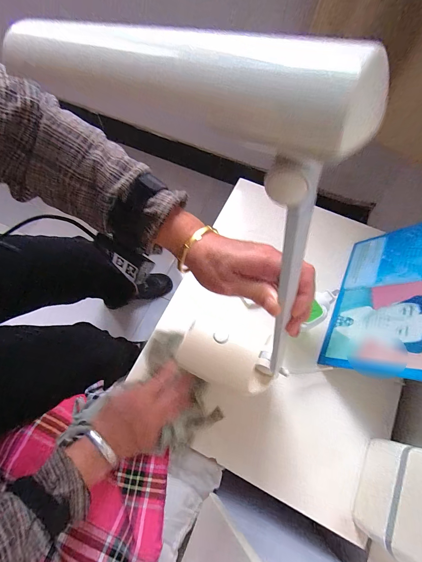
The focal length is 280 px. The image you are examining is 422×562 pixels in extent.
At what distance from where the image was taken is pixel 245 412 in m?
0.44

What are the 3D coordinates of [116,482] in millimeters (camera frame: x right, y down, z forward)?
(-130, 272, 361)

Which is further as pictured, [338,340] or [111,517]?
[338,340]

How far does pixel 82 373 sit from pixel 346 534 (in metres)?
0.45

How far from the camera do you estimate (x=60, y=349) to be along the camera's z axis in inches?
18.49

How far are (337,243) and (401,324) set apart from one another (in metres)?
0.24

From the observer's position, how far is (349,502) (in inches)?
15.27

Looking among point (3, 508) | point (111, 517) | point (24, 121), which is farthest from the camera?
point (111, 517)

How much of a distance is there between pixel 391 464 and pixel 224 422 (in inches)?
8.95

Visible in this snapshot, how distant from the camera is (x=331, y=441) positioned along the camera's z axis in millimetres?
426

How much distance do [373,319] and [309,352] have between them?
11.0 cm

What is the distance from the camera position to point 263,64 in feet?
0.39

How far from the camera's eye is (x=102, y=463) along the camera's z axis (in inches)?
13.20

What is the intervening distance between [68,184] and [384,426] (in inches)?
21.09

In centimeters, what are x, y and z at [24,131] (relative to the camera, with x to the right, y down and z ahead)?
(-16.4, -12.9, 23.1)

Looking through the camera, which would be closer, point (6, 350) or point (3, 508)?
point (3, 508)

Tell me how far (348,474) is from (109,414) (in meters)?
0.35

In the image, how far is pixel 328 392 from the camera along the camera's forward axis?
44.9 cm

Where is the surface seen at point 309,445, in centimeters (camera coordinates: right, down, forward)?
(14.4, 24.9, 42.0)

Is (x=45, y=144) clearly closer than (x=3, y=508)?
Yes

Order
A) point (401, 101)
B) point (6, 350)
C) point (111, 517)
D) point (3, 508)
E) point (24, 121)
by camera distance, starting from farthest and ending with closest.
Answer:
point (401, 101)
point (6, 350)
point (111, 517)
point (3, 508)
point (24, 121)

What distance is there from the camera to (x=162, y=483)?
1.230 feet

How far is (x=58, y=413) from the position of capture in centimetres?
41.1
